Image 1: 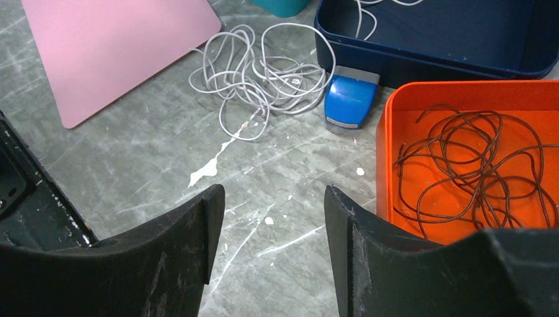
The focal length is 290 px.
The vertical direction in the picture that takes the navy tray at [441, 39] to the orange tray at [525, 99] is down.
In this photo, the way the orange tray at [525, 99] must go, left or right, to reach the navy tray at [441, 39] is left.
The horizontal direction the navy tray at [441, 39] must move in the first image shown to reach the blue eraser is left.
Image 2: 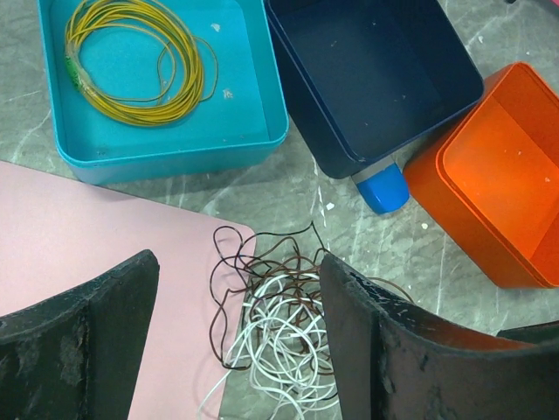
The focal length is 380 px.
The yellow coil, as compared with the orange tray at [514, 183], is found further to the left in the image.
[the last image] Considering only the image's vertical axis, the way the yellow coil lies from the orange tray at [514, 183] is up.
